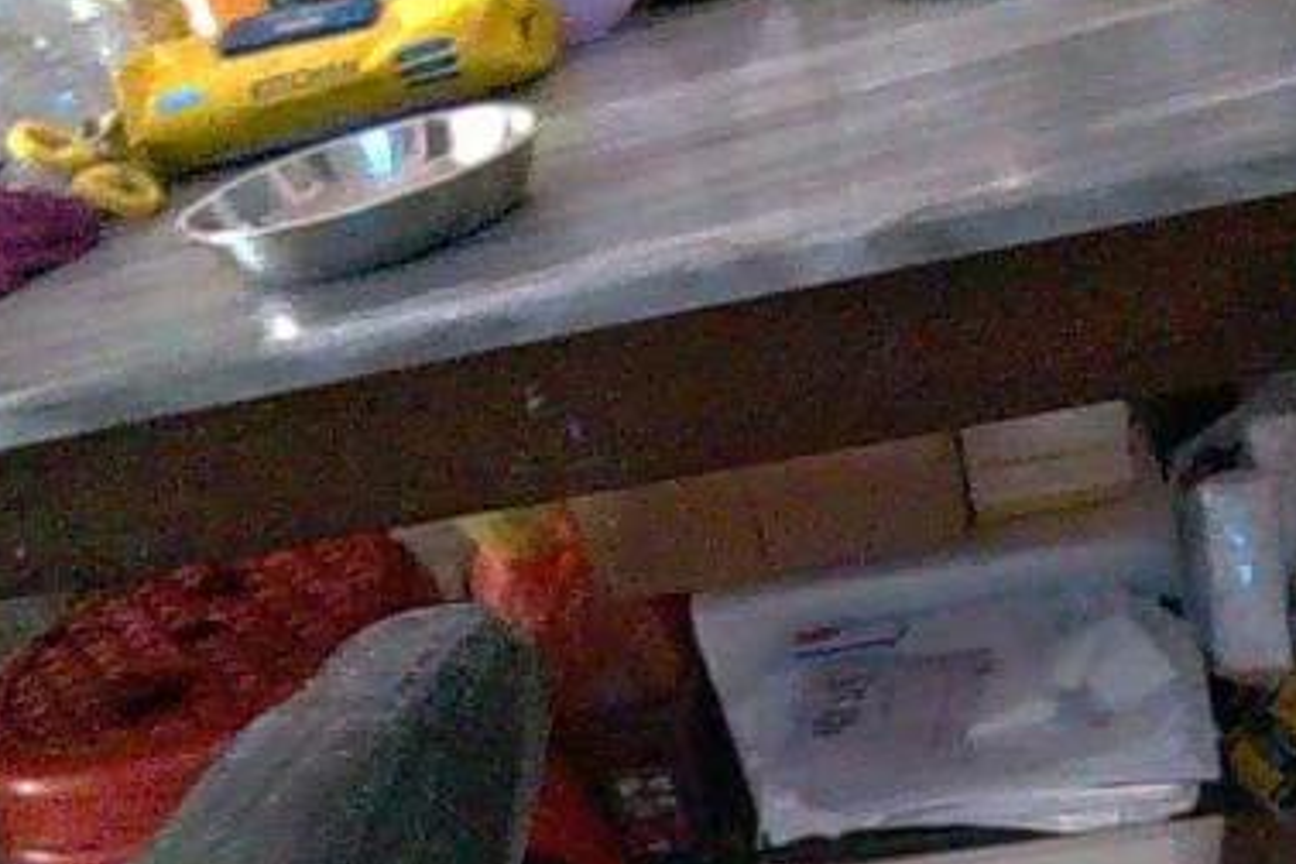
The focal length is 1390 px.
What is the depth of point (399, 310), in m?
0.49
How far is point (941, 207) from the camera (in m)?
0.45
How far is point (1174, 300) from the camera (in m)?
0.48
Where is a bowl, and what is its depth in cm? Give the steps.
Position in the image: (447, 183)
Edge pixels: (206, 244), (529, 152)
Span in the image = √((529 − 206)² + (244 − 152)²) = 336 px
True span ≈ 12.8 cm
Depth = focal length × true span / span in the image = 1390 × 12.8 / 336 = 53.0 cm
